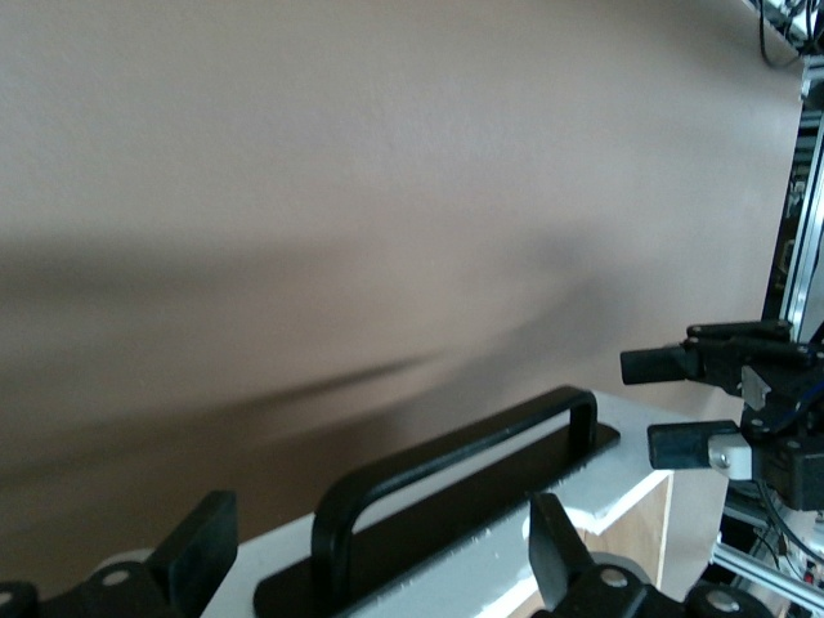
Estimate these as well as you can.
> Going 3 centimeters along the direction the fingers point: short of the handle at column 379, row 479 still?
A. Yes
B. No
B
